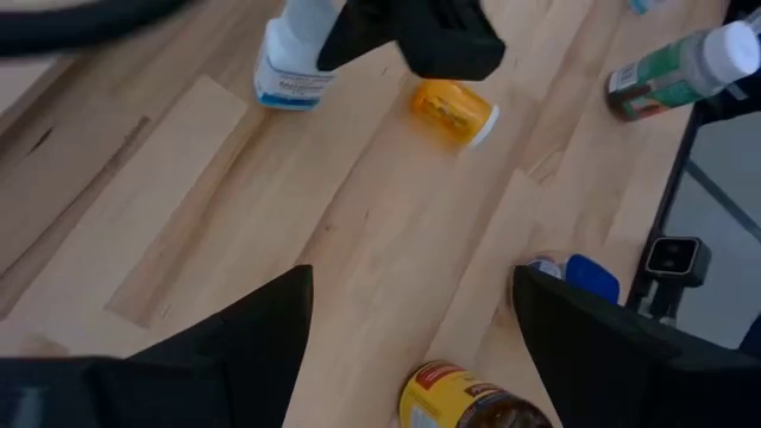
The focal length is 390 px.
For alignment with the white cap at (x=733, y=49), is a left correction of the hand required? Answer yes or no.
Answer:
no
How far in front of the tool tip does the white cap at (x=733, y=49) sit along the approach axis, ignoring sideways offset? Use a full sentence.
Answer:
Ignoring sideways offset, the white cap at (x=733, y=49) is ahead of the fingertips along the tool axis by 0.276 m.
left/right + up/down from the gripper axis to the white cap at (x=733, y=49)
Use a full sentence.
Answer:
In the gripper frame, pointing the fingers straight at the white cap at (x=733, y=49) calls for a shift of 0.301 m to the right and 0.080 m up.
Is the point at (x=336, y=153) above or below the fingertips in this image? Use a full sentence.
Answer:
In the image, the point at (x=336, y=153) is above the fingertips.
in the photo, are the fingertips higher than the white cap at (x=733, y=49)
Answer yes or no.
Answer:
No.
